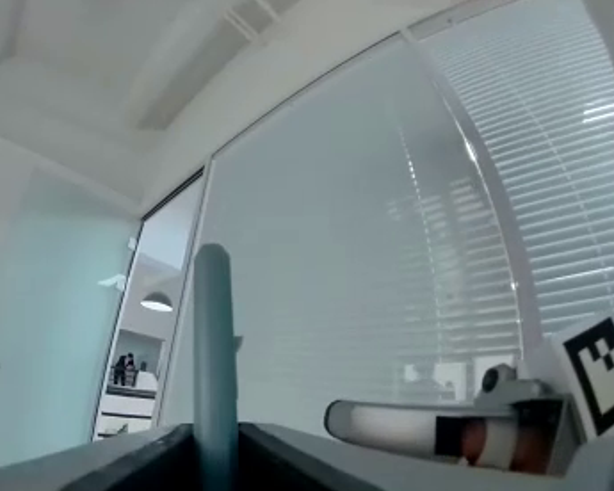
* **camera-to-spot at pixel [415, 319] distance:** 56 centimetres.
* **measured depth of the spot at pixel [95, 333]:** 135 centimetres.
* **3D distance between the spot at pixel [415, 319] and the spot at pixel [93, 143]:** 255 centimetres.
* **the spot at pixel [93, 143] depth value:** 179 centimetres.
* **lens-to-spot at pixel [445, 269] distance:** 57 centimetres.
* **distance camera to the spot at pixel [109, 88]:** 198 centimetres.
